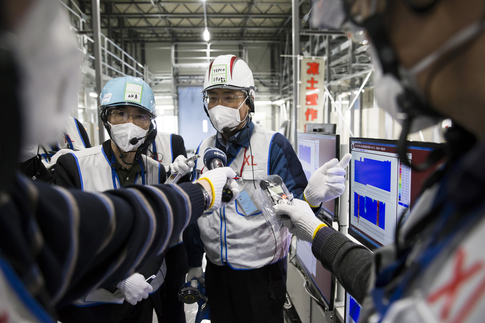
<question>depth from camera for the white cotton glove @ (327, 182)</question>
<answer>Close to 44.6 in.</answer>
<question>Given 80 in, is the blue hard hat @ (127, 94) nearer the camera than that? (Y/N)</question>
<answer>Y</answer>
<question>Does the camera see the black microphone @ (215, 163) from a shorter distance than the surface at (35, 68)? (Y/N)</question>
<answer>N</answer>
